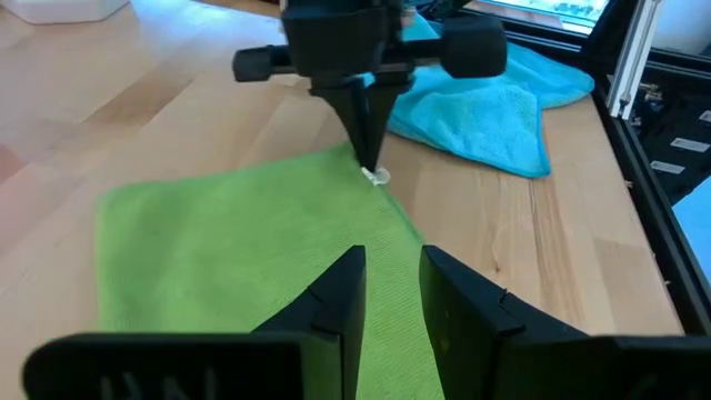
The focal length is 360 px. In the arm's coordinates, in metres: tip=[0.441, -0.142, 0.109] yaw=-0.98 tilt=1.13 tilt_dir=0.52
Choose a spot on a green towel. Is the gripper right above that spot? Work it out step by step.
Green towel: at (216, 243)
Spot straight below the gripper: (347, 387)
Error right in the picture ≈ -0.089 m
Error up in the picture ≈ 0.083 m
Picture right, in the arm's axes = (cos(yaw), sin(yaw)) = (cos(-0.98), sin(-0.98)) = (0.557, -0.830)
Picture up, in the arm's axes = (-sin(yaw), cos(yaw)) = (0.830, 0.557)
Move = error right * picture right + error up * picture up = -0.089 * (0.557, -0.830) + 0.083 * (0.830, 0.557) = (0.019, 0.120) m
Goal = tip + move = (0.441, -0.142) + (0.019, 0.120) = (0.460, -0.022) m
Distance to move = sqrt(0.019^2 + 0.120^2) = 0.121 m
Lined up (within 0.02 m)? 0.121 >= 0.02, so no
